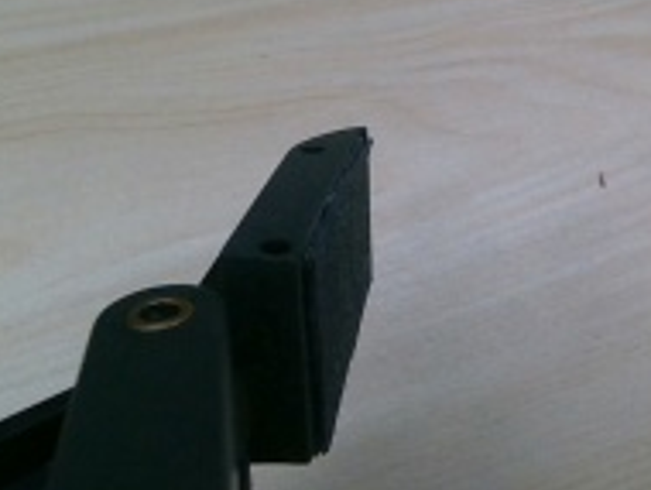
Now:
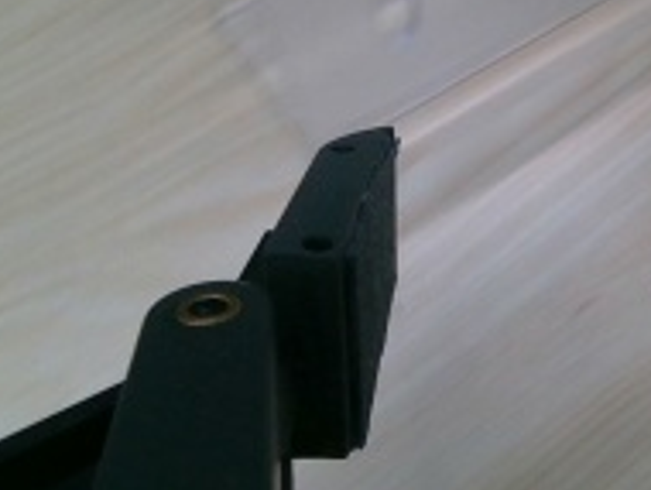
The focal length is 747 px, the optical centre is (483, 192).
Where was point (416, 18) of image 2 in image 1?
out of view
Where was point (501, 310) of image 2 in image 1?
out of view
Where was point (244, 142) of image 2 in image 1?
out of view
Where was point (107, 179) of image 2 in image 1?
out of view
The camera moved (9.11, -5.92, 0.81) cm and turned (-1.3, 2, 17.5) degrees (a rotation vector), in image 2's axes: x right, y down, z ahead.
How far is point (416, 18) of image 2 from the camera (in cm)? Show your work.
Match in image 1: out of view, so can't triangulate
Depth ~ 17.2 cm
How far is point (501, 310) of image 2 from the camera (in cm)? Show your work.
Match in image 1: out of view, so can't triangulate
Depth ~ 17.1 cm
